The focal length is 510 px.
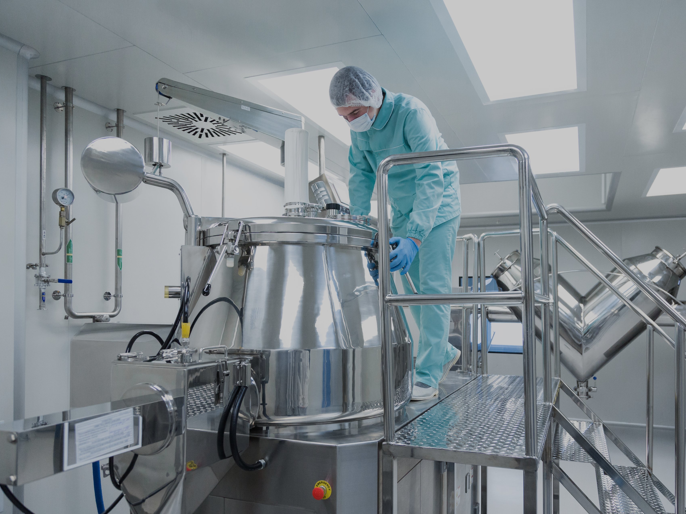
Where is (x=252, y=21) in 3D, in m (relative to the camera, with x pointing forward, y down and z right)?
(2.22, -1.02, -0.39)

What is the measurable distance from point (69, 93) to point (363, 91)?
6.65 ft

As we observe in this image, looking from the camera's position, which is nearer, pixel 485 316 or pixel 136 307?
pixel 485 316

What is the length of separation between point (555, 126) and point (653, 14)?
1271 millimetres

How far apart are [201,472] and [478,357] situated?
2.97 meters

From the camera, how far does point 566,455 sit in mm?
2141

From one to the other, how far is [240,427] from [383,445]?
0.30 m

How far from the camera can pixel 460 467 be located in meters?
1.79

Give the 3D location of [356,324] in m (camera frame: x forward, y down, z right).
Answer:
(1.22, 0.16, 0.03)

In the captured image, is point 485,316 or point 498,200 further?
point 498,200

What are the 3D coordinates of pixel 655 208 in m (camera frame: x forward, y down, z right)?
(5.61, -0.54, 3.44)

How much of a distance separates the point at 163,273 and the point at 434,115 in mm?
2094

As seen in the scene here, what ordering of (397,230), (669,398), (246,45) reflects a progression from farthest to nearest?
1. (669,398)
2. (246,45)
3. (397,230)

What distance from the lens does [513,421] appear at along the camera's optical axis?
1.37 meters

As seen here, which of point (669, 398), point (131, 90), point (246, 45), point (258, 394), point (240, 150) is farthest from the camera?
point (669, 398)

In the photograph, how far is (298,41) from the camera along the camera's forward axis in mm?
2377

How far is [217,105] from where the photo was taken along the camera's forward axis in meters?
1.99

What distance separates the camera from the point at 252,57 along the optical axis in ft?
8.34

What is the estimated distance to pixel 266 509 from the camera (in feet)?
3.50

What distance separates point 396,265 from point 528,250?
1.57ft

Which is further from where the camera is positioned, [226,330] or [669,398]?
[669,398]

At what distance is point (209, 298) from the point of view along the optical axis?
1260 mm

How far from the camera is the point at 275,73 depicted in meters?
2.70
